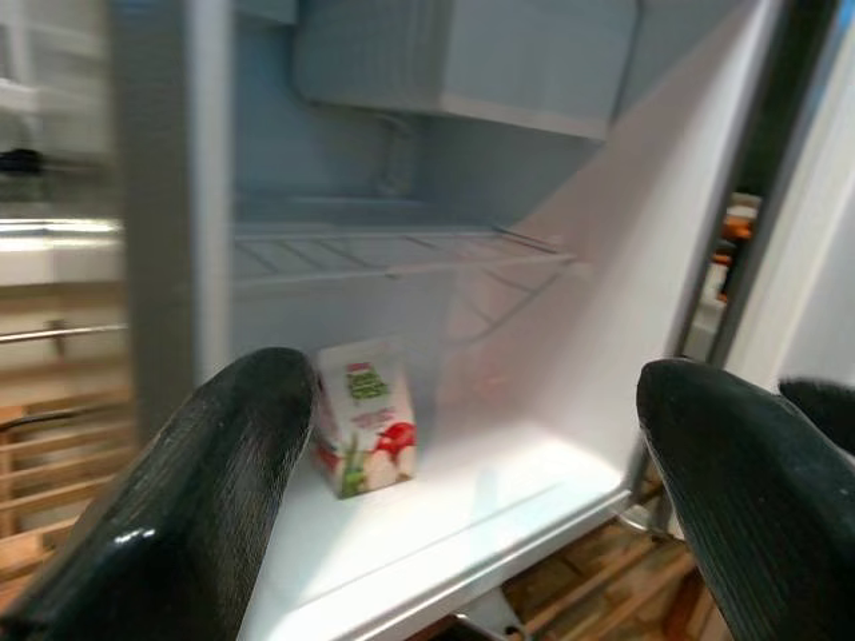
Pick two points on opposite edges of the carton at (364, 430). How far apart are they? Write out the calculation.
Real size ≈ 11.4 cm
Edges: (350, 343), (374, 491)
Size in pixels = √((374 - 350)² + (491 - 343)²) = 150 px
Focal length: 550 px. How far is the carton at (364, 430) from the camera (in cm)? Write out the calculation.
Depth = focal length · real size / size in pixels = 550 · 11.4 / 150 = 41.8 cm
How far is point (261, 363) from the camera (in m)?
0.087
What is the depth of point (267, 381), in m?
0.083
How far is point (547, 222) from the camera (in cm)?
49.0
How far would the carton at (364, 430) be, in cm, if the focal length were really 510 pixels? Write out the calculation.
Depth = focal length · real size / size in pixels = 510 · 11.4 / 150 = 38.8 cm
